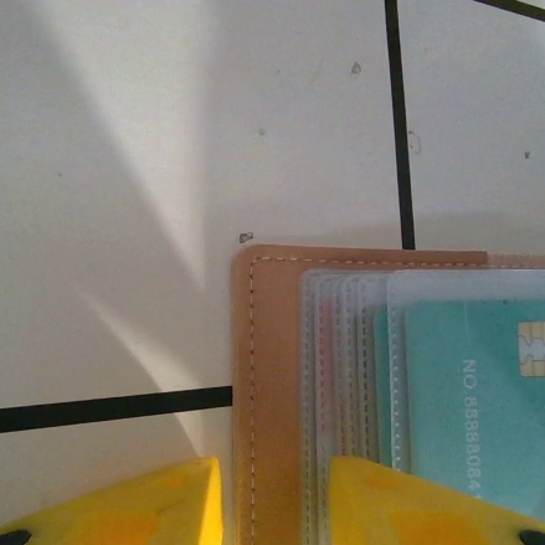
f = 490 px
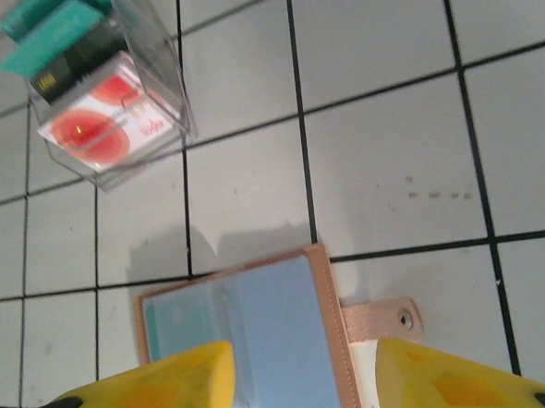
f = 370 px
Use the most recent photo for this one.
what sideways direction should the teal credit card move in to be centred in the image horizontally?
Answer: right
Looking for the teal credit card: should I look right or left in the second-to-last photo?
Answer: right
